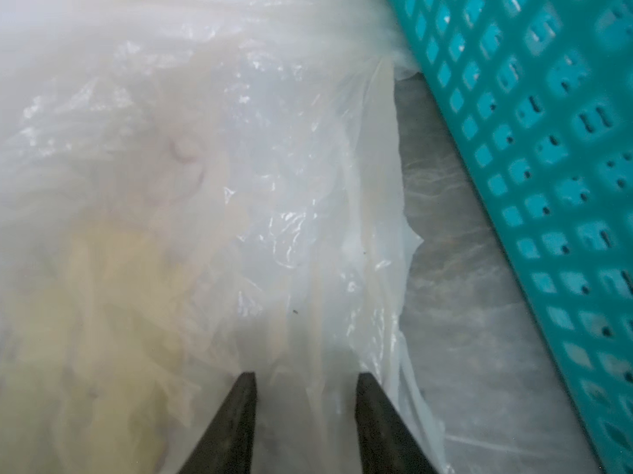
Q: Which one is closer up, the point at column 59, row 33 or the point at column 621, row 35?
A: point at column 621, row 35
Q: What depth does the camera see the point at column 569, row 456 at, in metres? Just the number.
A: 0.100
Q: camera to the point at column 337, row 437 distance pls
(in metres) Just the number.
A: 0.094
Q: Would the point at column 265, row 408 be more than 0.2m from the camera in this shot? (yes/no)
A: No
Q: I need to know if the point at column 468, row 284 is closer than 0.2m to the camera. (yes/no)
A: Yes
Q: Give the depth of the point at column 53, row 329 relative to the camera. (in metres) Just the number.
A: 0.092
